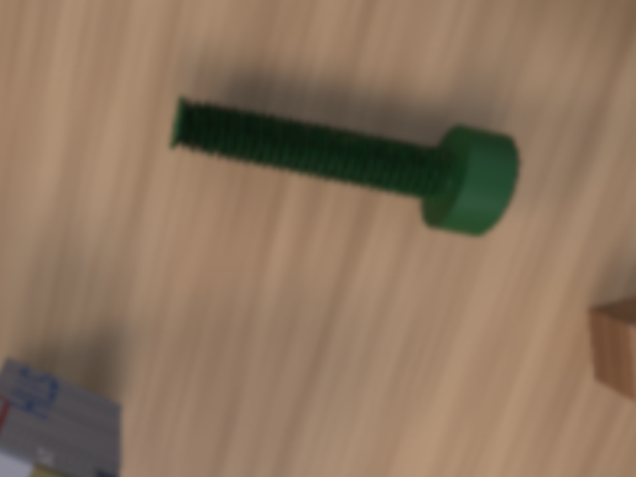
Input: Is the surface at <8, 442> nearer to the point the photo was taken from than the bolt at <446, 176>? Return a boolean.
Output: True
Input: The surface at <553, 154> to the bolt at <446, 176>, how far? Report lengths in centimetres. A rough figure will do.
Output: 4 cm
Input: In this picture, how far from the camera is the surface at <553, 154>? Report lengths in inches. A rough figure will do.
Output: 8 in
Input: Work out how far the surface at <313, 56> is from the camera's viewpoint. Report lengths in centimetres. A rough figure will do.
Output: 19 cm
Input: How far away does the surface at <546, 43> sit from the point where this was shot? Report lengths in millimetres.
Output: 205 mm
